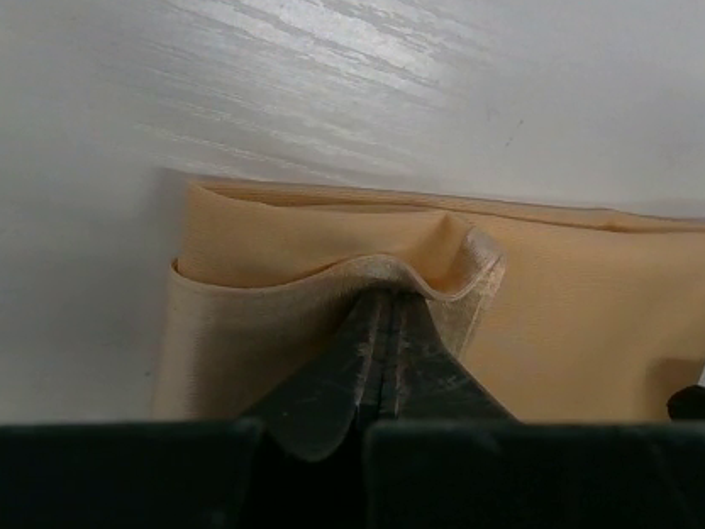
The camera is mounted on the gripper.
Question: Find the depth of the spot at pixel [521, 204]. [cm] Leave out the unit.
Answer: 16.2

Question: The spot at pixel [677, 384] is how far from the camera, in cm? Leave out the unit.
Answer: 21.5

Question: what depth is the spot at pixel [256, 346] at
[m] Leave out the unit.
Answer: 0.138

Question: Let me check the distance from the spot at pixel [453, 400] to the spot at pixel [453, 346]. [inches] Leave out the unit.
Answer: 3.1

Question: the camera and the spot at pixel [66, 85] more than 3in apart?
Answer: Yes

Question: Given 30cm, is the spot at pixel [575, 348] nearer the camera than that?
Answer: Yes

